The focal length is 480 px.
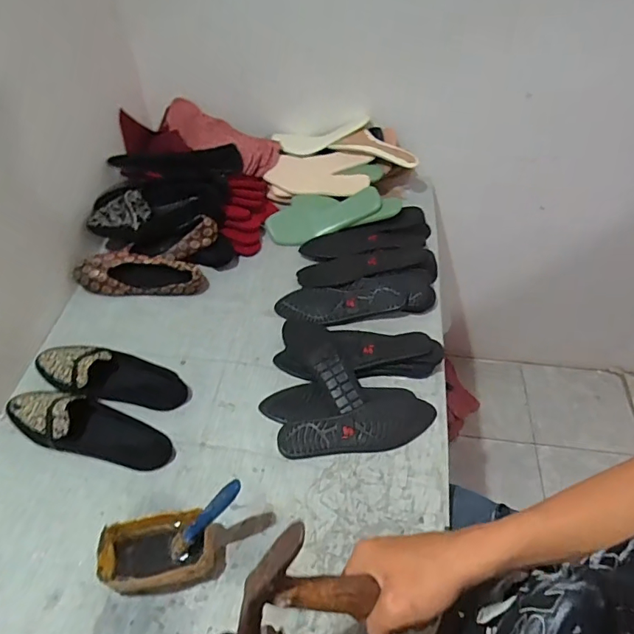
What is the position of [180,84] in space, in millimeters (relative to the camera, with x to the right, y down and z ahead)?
(-365, -627, 1299)

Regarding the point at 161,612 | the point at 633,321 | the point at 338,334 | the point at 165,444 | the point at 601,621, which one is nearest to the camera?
the point at 601,621

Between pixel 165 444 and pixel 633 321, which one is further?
pixel 633 321

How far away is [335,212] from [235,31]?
45.9cm

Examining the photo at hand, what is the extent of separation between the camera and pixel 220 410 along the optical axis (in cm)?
76.8

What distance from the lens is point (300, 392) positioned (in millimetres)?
787

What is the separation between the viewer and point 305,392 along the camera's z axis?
30.84 inches

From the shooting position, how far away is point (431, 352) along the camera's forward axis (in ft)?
2.579

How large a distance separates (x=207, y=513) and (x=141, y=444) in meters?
0.197

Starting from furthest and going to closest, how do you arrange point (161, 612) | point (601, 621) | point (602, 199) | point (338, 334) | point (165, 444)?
point (602, 199) → point (338, 334) → point (165, 444) → point (161, 612) → point (601, 621)

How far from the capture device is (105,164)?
1.013 metres

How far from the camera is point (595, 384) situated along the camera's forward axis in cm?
171.3

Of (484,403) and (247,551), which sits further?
(484,403)

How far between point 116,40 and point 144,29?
0.107m

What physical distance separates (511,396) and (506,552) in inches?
55.23

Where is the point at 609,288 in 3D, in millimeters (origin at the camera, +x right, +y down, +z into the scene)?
(971, -94, 1565)

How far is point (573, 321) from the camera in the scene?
1.663m

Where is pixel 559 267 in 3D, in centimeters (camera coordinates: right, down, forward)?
(78.3, -15.8, 152.4)

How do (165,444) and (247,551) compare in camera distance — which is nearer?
(247,551)

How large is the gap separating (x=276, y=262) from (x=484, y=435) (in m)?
1.015

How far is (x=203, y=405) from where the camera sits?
77.5cm

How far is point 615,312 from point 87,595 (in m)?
1.701

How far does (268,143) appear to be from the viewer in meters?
1.090
